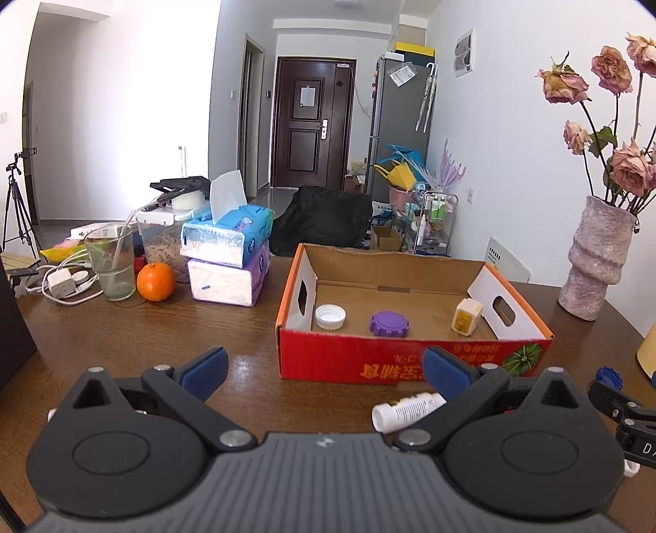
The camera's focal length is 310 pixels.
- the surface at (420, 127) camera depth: 261.0 cm
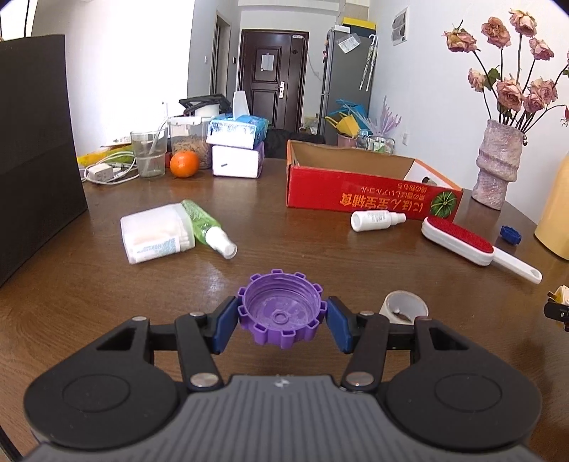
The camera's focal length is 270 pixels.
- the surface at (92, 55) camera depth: 194.7 cm
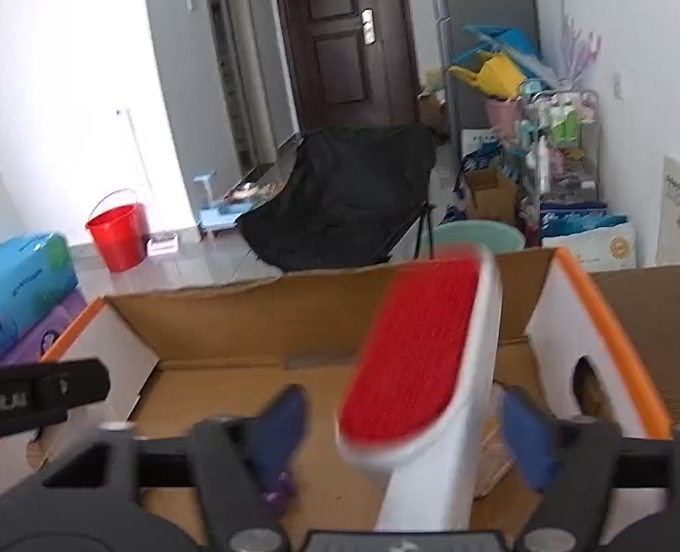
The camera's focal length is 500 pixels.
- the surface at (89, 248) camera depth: 287.5 cm
